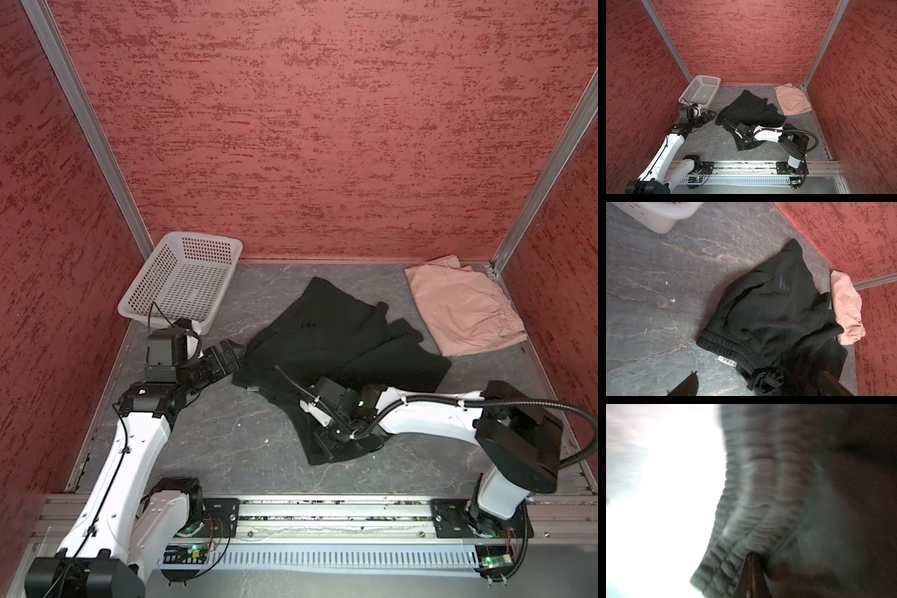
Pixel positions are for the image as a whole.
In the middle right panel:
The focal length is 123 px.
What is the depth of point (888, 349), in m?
0.627
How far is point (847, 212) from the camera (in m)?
0.435
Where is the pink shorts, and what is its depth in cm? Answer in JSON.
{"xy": [846, 306], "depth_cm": 62.7}
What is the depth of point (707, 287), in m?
0.248
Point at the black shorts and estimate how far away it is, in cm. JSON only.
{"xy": [774, 306], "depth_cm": 31.3}
